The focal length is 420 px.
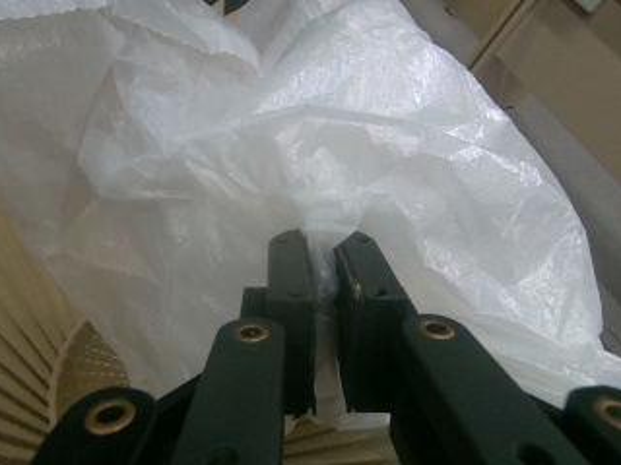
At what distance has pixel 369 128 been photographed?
13.2 cm

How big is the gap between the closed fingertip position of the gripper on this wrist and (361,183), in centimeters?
2.9

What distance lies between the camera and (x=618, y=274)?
168.7cm

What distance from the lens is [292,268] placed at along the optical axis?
8.9cm

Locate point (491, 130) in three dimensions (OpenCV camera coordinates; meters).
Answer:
(0.065, -0.037, 0.157)

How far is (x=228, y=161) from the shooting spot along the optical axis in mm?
126

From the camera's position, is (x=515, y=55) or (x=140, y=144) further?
(x=515, y=55)

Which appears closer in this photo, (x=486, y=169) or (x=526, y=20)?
(x=486, y=169)

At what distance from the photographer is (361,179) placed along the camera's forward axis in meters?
0.127

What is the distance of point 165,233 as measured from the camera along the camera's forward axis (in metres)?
0.132

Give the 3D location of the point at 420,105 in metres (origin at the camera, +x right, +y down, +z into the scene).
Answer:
(0.039, -0.045, 0.153)

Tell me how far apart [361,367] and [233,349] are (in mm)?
28

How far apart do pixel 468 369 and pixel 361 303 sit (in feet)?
0.072

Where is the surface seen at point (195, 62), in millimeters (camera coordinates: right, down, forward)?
(-40, -59, 143)

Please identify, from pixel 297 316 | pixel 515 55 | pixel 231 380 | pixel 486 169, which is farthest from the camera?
pixel 515 55

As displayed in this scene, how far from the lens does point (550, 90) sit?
1466mm

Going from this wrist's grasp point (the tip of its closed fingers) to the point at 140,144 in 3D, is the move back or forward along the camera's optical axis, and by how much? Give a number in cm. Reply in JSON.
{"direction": "forward", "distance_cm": 1.9}

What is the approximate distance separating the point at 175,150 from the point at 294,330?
0.078 metres

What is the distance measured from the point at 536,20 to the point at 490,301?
166.5 centimetres

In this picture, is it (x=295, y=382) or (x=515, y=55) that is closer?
(x=295, y=382)

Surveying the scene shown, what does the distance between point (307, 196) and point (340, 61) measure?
0.208ft

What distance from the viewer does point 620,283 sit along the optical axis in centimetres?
166.0

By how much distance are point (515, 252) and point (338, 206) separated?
52 mm

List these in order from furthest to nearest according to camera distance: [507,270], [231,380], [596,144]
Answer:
1. [596,144]
2. [507,270]
3. [231,380]

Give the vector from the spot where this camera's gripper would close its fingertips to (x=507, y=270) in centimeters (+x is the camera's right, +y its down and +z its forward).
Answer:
(5.3, 0.4, 0.6)

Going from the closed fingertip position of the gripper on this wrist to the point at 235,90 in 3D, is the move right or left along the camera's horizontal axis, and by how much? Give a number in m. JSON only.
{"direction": "left", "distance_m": 0.026}

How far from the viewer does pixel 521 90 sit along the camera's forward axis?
1.979m
